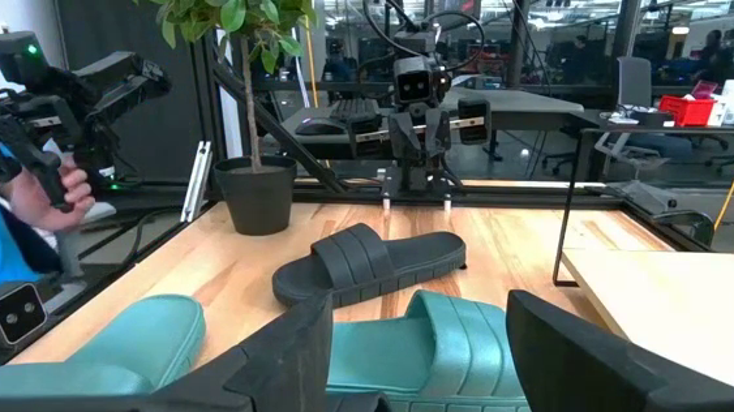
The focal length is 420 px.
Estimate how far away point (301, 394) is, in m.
0.08
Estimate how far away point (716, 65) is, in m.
3.42
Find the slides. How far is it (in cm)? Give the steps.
Pixel: (370, 261)
Edge pixels: (356, 225), (378, 296)
Size in pixels = √((378 − 356)² + (296 − 225)²) = 74 px
True size ≈ 8.5 cm
Distance = focal length × true size ÷ size in pixels = 420 × 8.5 ÷ 74 = 48.2 cm
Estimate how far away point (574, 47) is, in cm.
344.0
